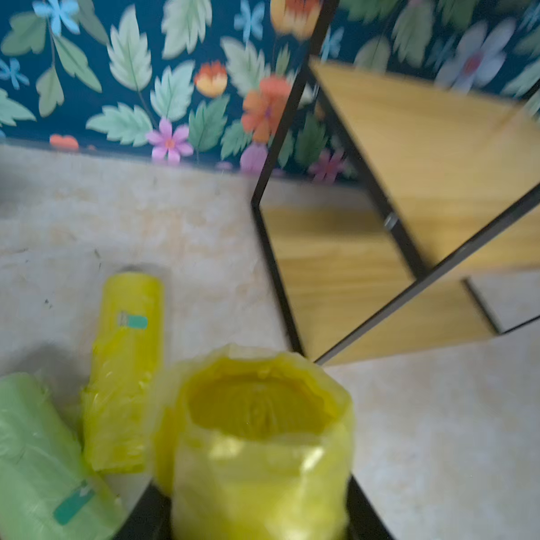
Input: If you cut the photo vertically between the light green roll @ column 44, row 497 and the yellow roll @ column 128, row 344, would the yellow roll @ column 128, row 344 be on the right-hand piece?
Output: yes
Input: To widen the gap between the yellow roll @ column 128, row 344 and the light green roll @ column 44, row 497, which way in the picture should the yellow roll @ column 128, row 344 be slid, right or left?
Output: right
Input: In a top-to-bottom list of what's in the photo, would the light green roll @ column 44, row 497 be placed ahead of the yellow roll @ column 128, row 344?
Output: no
